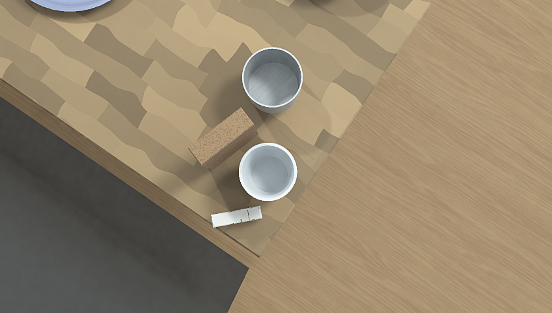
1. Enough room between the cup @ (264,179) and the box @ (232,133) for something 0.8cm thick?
yep
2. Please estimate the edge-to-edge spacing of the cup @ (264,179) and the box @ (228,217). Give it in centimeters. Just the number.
1.1
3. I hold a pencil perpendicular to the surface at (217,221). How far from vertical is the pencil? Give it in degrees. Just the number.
0
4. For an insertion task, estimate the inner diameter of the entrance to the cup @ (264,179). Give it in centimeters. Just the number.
5.0
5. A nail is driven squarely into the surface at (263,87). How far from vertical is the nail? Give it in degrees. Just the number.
0
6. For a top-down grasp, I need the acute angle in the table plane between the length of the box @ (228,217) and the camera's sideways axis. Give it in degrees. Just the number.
11
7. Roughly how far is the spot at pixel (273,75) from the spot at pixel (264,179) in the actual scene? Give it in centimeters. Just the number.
11.2
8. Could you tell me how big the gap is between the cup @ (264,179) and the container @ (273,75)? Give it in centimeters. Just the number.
3.6
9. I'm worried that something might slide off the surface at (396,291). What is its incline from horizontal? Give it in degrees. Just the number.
0
